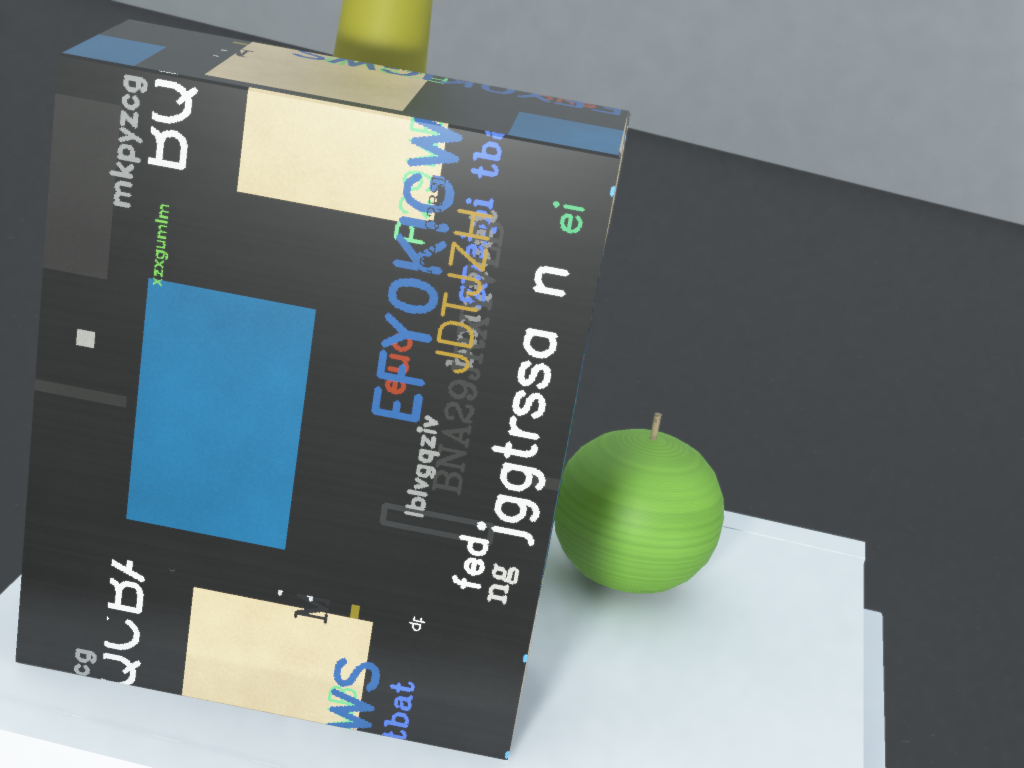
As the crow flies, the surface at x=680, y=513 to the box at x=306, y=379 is 18 cm.
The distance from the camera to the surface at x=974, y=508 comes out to 238 cm.
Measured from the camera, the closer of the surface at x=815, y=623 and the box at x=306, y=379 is the box at x=306, y=379.
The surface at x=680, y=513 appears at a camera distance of 64 cm.
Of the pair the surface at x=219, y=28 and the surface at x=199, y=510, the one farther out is the surface at x=219, y=28.
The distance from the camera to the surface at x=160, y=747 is 53 cm.
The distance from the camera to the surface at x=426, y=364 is 51 cm.
